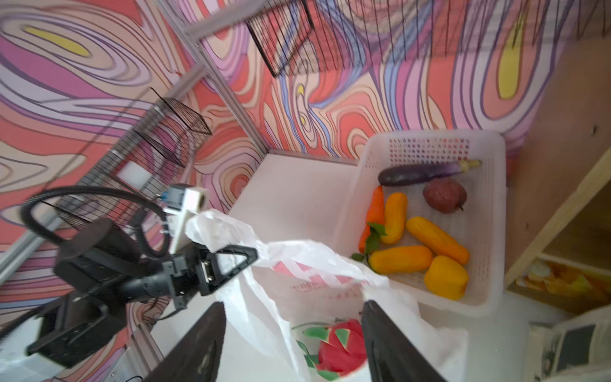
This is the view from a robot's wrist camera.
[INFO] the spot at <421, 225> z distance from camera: 447 mm
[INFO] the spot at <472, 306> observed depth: 307 mm
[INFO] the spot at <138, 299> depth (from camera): 303 mm
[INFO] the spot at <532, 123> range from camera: 387 mm
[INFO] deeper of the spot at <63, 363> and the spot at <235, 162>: the spot at <235, 162>
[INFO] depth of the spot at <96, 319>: 269 mm
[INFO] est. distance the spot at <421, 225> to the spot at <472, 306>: 165 mm
